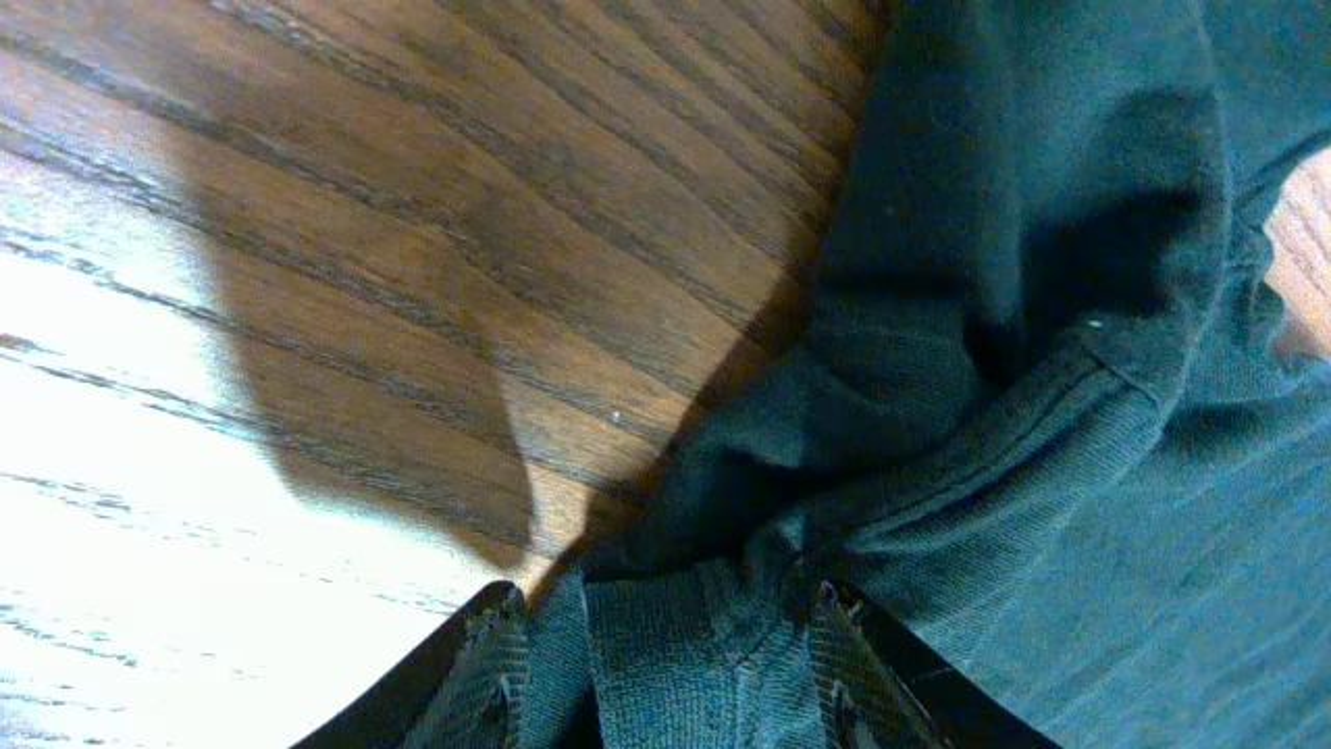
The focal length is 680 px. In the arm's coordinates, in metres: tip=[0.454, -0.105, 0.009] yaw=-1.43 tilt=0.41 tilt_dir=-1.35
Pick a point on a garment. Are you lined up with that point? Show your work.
Garment: pixel (1024, 450)
Where the gripper would land: (663, 614)
Error right in the picture: about 0.057 m
Error up in the picture: about 0.018 m
Picture right, in the arm's axes = (cos(yaw), sin(yaw)) = (cos(-1.43), sin(-1.43)) = (0.140, -0.990)
Picture up, in the arm's axes = (-sin(yaw), cos(yaw)) = (0.990, 0.140)
Move = error right * picture right + error up * picture up = 0.057 * (0.140, -0.990) + 0.018 * (0.990, 0.140) = (0.026, -0.054) m
New position = tip + move = (0.454, -0.105) + (0.026, -0.054) = (0.480, -0.159) m
Distance to move = sqrt(0.026^2 + (-0.054)^2) = 0.060 m
Lined up (within 0.02 m)? 0.060 >= 0.02, so no
